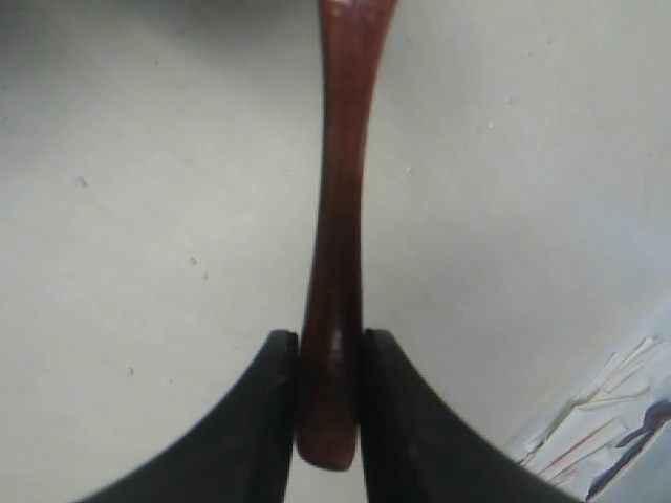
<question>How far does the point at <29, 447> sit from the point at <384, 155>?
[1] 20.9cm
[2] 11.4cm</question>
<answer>1</answer>
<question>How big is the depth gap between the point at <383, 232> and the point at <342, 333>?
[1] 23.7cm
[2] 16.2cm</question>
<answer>2</answer>
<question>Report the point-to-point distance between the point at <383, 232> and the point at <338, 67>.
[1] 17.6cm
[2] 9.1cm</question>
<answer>1</answer>
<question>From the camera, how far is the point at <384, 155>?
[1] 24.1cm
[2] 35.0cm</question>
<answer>1</answer>
